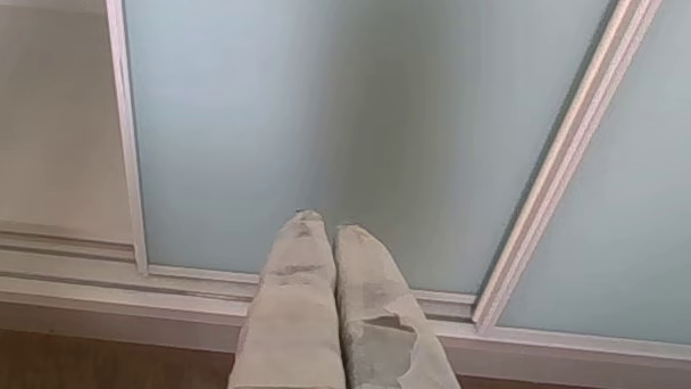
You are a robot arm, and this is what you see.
[INFO] depth to point column 550, row 280: 773 mm
[INFO] distance from camera to point column 452, row 148: 686 mm
[INFO] point column 274, row 133 vs point column 18, row 280 closest: point column 274, row 133
[INFO] estimated depth of point column 435, row 197: 730 mm
